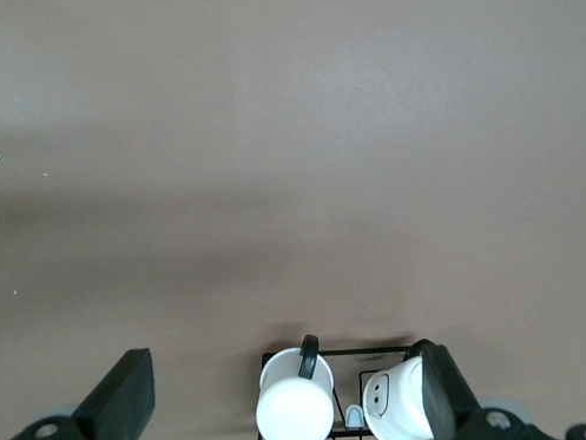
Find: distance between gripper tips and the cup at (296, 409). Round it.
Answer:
~39 centimetres
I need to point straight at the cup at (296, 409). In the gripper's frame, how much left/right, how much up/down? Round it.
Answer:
1 centimetre to the left and 22 centimetres down
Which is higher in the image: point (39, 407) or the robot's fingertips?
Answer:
the robot's fingertips
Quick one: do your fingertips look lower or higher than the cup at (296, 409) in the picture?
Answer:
higher
